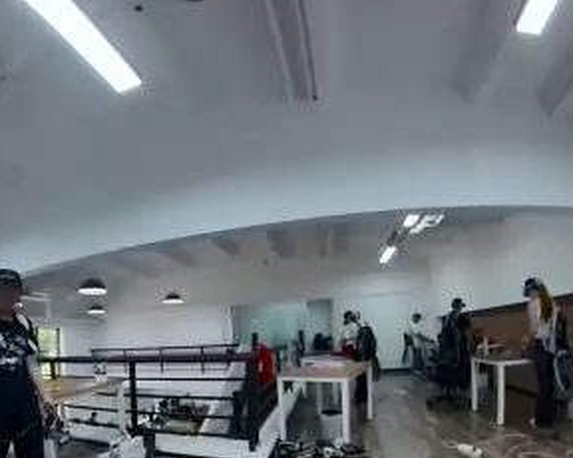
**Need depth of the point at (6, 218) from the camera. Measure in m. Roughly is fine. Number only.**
3.5

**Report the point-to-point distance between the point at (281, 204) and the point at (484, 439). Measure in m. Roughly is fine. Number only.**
3.2

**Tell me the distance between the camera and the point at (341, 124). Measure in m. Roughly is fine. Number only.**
3.1

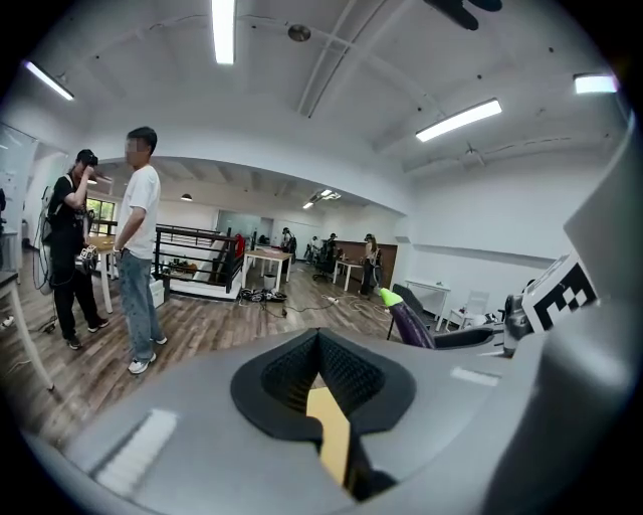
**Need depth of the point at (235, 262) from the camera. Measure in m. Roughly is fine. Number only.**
2.7

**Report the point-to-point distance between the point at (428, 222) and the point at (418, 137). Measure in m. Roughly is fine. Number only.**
2.0

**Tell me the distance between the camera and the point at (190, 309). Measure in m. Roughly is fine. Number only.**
1.7

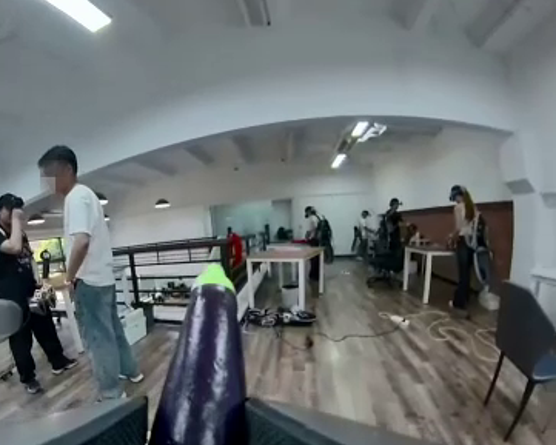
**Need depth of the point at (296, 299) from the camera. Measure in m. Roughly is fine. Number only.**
3.2

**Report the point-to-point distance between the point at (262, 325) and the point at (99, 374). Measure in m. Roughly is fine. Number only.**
1.8

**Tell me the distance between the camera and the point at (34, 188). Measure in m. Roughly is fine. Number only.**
2.6

